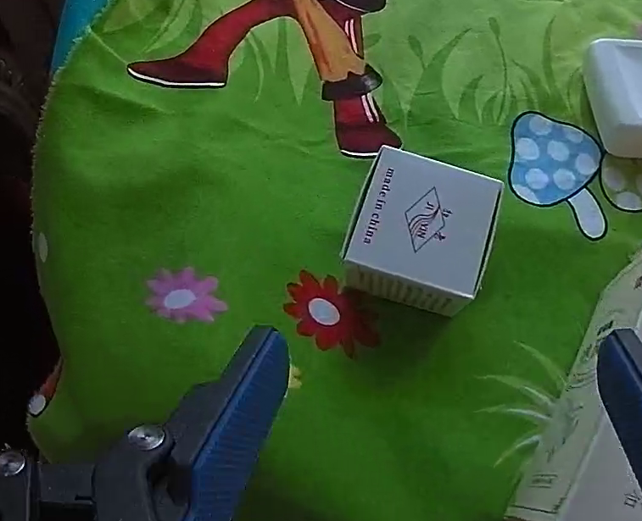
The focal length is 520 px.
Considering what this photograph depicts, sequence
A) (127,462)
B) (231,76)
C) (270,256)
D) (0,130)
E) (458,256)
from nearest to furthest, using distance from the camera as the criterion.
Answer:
1. (127,462)
2. (458,256)
3. (270,256)
4. (231,76)
5. (0,130)

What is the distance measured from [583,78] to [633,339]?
18.5cm

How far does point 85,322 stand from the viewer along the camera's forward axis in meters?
0.156

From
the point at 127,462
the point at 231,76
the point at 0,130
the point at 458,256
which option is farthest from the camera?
the point at 0,130

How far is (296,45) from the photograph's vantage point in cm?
22.9

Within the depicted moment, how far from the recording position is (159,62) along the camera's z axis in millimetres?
191

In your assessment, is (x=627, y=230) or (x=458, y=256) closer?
(x=458, y=256)

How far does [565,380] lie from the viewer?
6.86 inches

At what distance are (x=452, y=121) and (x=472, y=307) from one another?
3.31 inches

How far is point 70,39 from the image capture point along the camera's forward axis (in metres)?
0.166

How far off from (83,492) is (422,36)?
0.243 meters

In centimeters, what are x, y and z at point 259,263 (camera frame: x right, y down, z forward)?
(-2.1, 0.1, 17.4)

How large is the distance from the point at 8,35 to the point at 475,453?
60.1 centimetres

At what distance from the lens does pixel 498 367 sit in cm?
17.8

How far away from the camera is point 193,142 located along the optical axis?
0.180m

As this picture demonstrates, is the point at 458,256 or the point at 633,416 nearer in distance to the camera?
the point at 633,416

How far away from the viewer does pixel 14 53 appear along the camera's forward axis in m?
0.499

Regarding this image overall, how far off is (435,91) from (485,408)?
14.0 centimetres

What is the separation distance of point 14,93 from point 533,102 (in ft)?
1.870

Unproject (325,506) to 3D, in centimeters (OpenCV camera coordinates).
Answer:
(-0.2, 7.8, 15.4)

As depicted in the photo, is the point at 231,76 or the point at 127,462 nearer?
the point at 127,462

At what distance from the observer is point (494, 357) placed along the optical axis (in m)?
0.180

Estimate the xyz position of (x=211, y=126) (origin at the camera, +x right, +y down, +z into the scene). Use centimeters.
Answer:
(-4.2, -4.8, 18.6)
